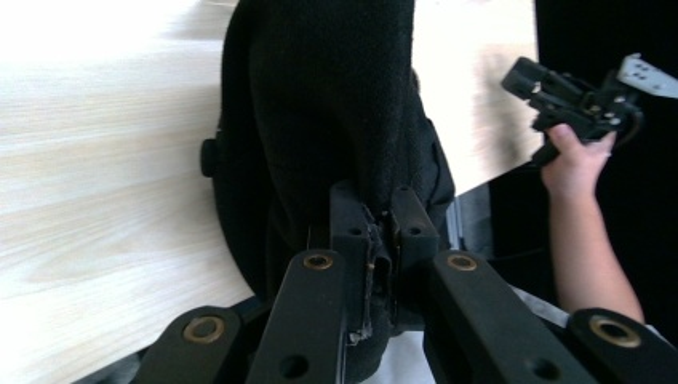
- The point at (7, 122) or the point at (416, 45), farther from camera? Answer in JSON.
- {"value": "point at (416, 45)"}
- Give me the depth of the point at (590, 239). Give it in mm. Answer in JSON.
- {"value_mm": 468}
- Let me know the depth of the point at (597, 157). Give it in mm. Answer in JSON.
- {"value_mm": 431}
- Estimate depth: the point at (106, 202). Give it in mm. Answer in JSON.
- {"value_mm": 216}
- How much distance separates the camera from the point at (606, 141) (mm)? Answer in JSON.
- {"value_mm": 424}
- From the camera's point of view, is the point at (79, 341) more than 300 mm away? Answer in JSON.
- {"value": false}
- Tell me the distance between the point at (79, 341) and the point at (597, 157). Give it in mm. Answer in JSON.
- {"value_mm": 546}
- Between the point at (590, 239) and the point at (606, 141), what's the distance (mm)? Answer in JSON.
- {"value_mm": 134}
